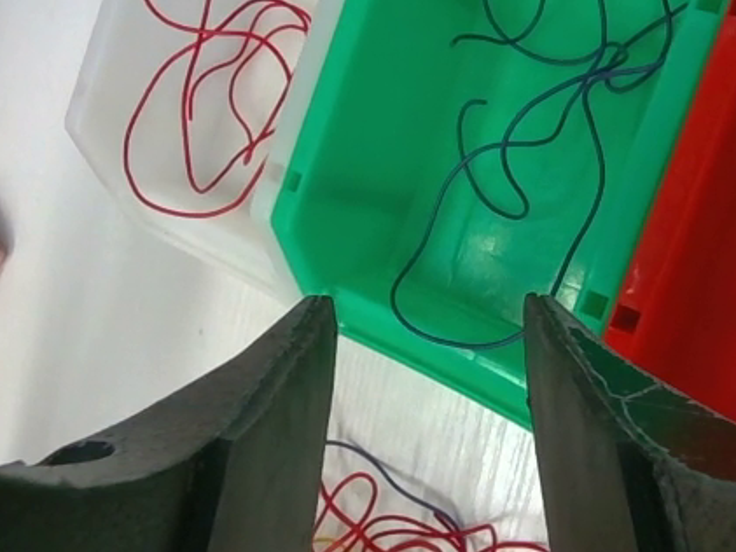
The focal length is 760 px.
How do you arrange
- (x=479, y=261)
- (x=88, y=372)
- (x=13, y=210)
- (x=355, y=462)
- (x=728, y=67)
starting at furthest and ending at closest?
1. (x=13, y=210)
2. (x=88, y=372)
3. (x=355, y=462)
4. (x=479, y=261)
5. (x=728, y=67)

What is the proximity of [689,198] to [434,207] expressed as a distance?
13.0 cm

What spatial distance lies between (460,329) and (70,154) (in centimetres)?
28.1

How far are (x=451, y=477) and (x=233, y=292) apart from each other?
0.142 m

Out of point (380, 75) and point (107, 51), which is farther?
point (107, 51)

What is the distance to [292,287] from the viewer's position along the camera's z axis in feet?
1.005

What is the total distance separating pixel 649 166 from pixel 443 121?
4.59 inches

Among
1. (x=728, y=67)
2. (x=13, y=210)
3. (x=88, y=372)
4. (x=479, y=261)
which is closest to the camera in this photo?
(x=728, y=67)

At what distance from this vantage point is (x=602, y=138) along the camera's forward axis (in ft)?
0.918

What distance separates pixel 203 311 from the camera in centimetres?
39.2

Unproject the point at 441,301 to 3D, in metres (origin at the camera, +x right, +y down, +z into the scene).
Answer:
(0.030, 0.010, 0.298)

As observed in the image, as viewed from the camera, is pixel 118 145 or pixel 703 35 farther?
pixel 118 145

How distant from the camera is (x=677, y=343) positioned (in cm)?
26.3

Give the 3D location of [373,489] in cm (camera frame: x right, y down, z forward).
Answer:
(0.3, 9.3, 33.8)

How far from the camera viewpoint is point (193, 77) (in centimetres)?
36.5

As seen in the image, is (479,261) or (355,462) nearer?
(479,261)

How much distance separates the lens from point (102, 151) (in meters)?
0.340

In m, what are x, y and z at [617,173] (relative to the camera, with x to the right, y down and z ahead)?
(0.095, -0.039, 0.277)

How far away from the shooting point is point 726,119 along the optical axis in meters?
0.190

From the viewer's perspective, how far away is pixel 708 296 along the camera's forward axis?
262 mm

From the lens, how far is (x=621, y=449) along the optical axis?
0.239 feet

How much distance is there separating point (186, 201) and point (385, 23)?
144mm

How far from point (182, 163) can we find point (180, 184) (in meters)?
0.012
